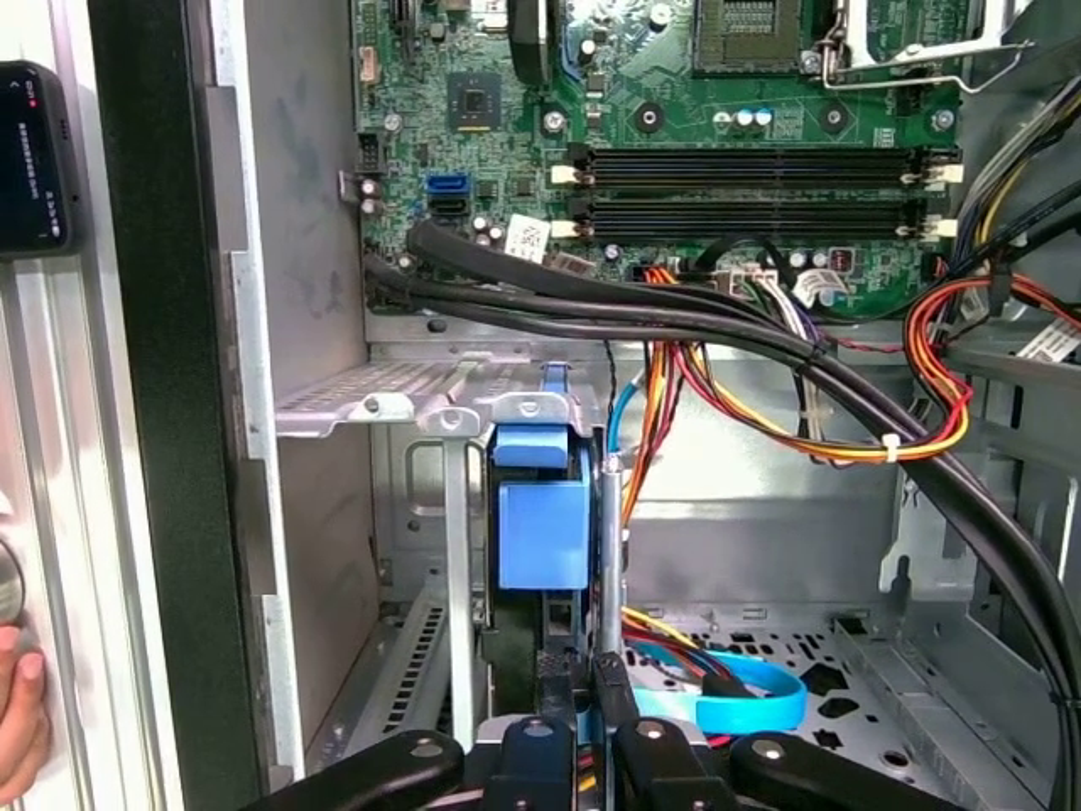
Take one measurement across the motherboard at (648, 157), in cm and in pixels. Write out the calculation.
Physical span ≈ 23.7 cm
Edge pixels: (358, 157), (956, 157)
Span in the image = 956 - 358 = 598 px
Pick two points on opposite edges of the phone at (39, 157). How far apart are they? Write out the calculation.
Physical span ≈ 7.8 cm
Edge pixels: (39, 66), (39, 255)
Span in the image = 255 - 66 = 189 px
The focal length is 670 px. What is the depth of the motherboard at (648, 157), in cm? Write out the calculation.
Distance from the camera = focal length × physical span / span in the image = 670 × 23.7 / 598 = 26.6 cm
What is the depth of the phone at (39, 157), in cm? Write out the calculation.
Distance from the camera = focal length × physical span / span in the image = 670 × 7.8 / 189 = 27.7 cm
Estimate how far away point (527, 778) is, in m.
0.094
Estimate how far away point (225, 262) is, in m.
0.137
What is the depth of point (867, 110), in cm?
26.8
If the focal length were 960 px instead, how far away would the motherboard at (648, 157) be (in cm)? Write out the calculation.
Distance from the camera = focal length × physical span / span in the image = 960 × 23.7 / 598 = 38.0 cm
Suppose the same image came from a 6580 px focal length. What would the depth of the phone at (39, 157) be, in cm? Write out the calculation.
Distance from the camera = focal length × physical span / span in the image = 6580 × 7.8 / 189 = 271.6 cm
